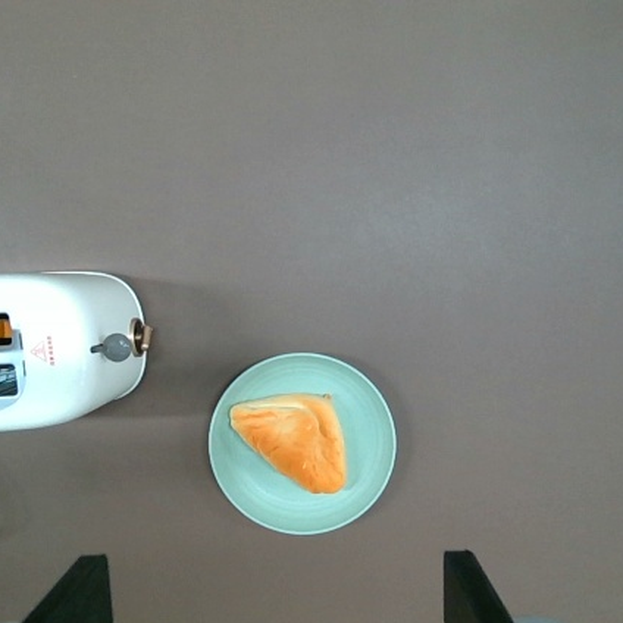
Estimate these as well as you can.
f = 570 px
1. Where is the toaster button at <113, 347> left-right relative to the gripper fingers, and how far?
left 16.2cm
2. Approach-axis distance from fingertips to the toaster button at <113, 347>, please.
approximately 32.2cm
